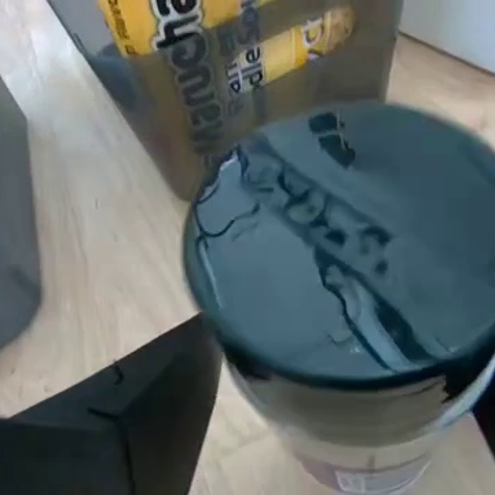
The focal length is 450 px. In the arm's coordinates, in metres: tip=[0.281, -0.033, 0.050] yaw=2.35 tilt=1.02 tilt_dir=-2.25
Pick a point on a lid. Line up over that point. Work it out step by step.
Lid: at (362, 245)
Where the gripper would land: (335, 325)
Gap right in the picture ≈ 0.009 m
Gap up in the picture ≈ -0.013 m, ignoring height (the point only appears above the landing spot because of the viewpoint)
Picture right, in the arm's axes = (cos(yaw), sin(yaw)) = (cos(2.35), sin(2.35)) = (-0.703, 0.711)
Picture up, in the arm's axes = (-sin(yaw), cos(yaw)) = (-0.711, -0.703)
Move = gap right × picture right + gap up × picture up = 0.009 × (-0.703, 0.711) + (-0.013) × (-0.711, -0.703) = (0.003, 0.016) m
Target = tip + move = (0.281, -0.033) + (0.003, 0.016) = (0.284, -0.017) m
Length of the move = √(0.003² + 0.016²) = 0.016 m
Lined up already (within 0.02 m)? 0.016 < 0.02, so yes
